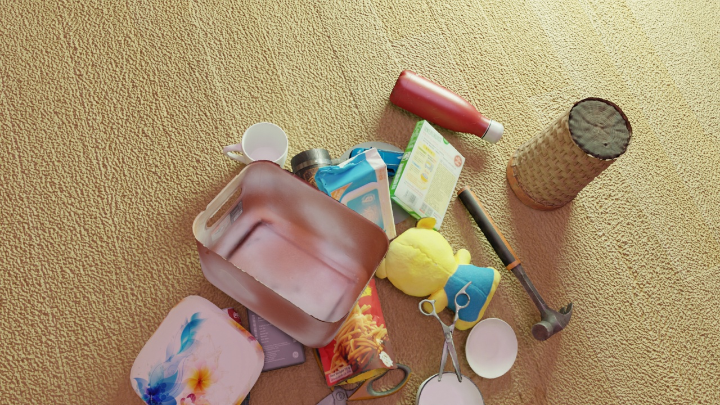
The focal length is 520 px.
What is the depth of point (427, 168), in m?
0.97
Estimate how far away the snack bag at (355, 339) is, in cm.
88.4
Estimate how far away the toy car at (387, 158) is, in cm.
98.4
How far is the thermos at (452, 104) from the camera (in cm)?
104.4
